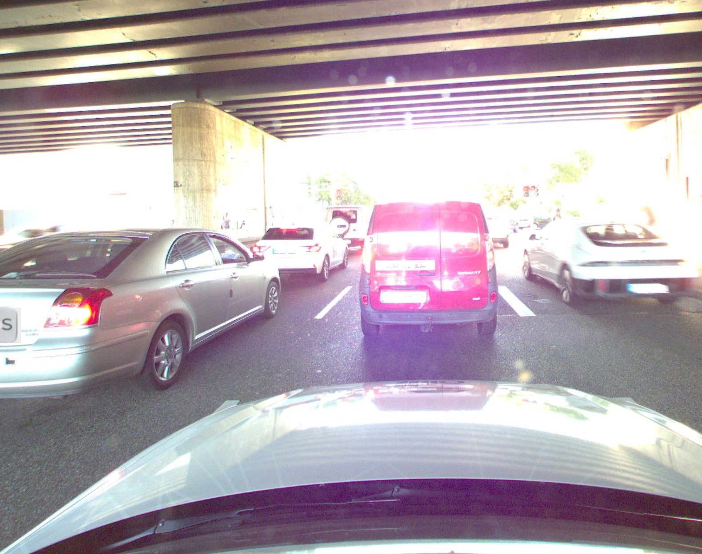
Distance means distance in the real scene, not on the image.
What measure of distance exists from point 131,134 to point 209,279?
17.2 metres

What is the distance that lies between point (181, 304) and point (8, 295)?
1.21 m

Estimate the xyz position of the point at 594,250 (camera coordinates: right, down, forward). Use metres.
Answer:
(3.80, -0.39, 6.16)

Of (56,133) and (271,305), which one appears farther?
(56,133)

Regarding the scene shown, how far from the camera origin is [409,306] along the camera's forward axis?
5.22m

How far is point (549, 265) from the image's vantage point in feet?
26.1

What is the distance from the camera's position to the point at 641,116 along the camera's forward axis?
599 inches

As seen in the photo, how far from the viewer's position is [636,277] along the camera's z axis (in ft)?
18.5

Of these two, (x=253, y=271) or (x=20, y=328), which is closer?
(x=20, y=328)

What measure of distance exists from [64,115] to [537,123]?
17.8m

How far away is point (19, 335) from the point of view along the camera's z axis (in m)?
3.53

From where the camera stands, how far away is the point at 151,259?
431cm

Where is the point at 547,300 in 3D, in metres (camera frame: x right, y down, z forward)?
(3.47, 0.43, 7.22)

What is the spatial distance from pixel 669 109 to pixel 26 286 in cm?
1896

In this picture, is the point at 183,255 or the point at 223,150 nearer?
the point at 183,255

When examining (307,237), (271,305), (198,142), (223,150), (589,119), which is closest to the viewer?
(271,305)

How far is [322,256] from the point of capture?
1039cm

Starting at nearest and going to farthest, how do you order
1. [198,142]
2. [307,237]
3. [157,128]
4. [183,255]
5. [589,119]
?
1. [183,255]
2. [307,237]
3. [198,142]
4. [589,119]
5. [157,128]

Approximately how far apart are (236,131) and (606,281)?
41.9 feet

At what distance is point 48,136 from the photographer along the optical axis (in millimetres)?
20533

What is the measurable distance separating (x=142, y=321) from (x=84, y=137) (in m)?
19.9

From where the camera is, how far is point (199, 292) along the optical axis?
483cm

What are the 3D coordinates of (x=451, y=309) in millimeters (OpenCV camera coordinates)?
(1232, 384, 5123)
